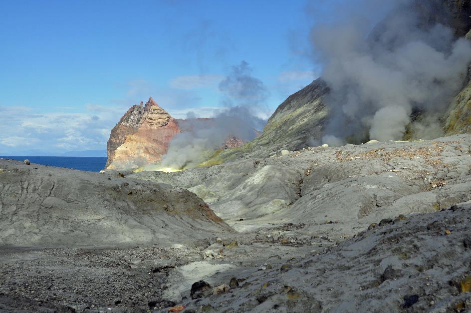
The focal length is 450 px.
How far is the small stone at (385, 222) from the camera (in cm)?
1037.5
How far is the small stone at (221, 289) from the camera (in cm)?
837.5
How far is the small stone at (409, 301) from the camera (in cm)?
557.0
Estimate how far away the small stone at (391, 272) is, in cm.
655.5
